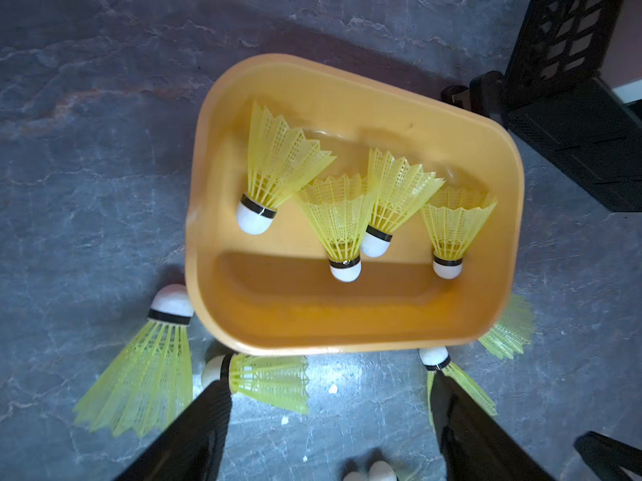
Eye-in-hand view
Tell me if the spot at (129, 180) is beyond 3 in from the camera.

yes

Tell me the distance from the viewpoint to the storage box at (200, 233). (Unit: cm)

Depth: 15.0 cm.

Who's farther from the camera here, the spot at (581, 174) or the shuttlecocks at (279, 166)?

The spot at (581, 174) is more distant.

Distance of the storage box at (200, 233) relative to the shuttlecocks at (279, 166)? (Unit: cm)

Roughly 6.1 cm.

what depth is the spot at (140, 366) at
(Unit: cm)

16.8 cm.

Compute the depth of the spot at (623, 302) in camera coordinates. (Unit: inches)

Roughly 15.3 in from the viewpoint.

